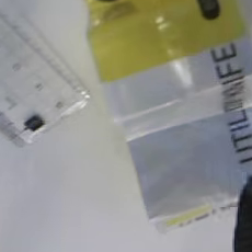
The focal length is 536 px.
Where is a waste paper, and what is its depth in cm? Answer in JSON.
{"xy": [172, 46], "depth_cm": 13.6}
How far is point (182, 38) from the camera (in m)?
0.136
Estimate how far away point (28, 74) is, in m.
0.165
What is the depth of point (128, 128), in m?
0.146
